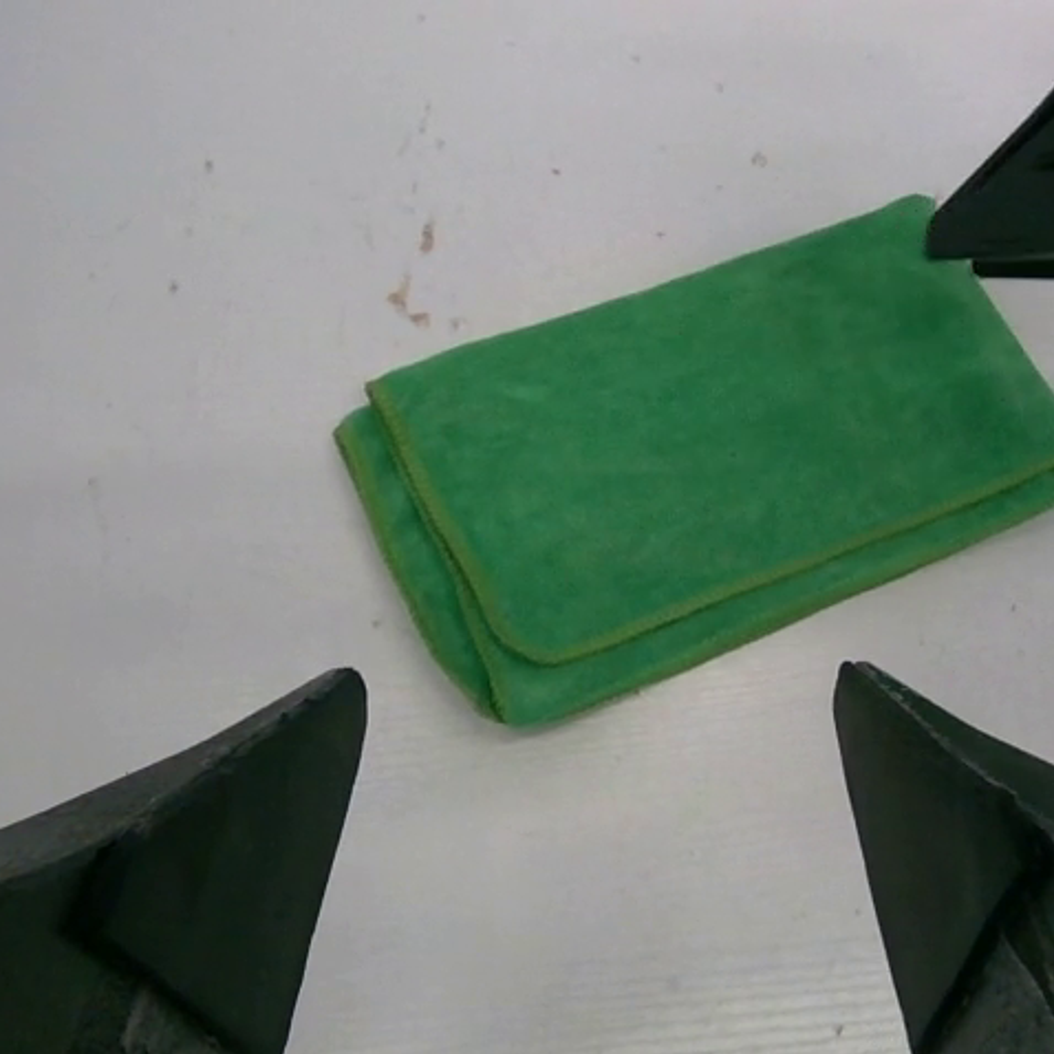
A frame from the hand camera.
The physical width of the green towel comes out to 15.1cm.
The estimated length of the green towel is 28.0cm.
